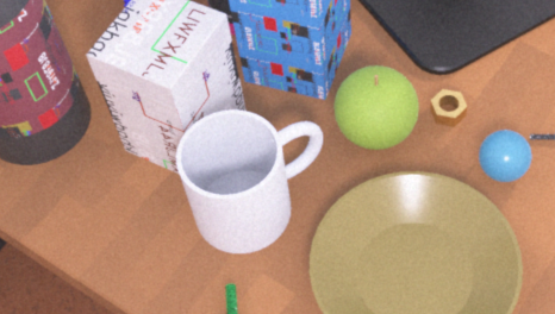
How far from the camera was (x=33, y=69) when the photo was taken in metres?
0.674

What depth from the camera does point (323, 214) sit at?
0.706 meters

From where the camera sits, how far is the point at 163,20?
660mm

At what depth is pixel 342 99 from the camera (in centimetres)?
70.1

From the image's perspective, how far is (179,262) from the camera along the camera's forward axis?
0.696 meters

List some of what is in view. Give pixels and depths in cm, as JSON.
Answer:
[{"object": "nut", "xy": [450, 100], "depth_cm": 74.4}, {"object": "bolt", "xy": [232, 312], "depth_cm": 65.8}]

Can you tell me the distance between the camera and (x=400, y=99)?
690 millimetres
